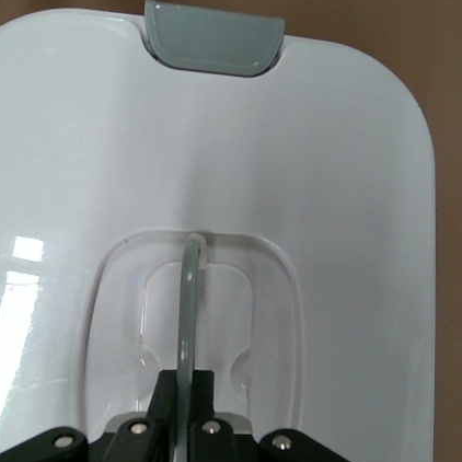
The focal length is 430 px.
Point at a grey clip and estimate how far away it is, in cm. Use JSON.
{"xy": [197, 39], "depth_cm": 18.5}
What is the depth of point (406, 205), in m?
0.198
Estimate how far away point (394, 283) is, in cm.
19.6
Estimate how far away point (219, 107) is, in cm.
19.2
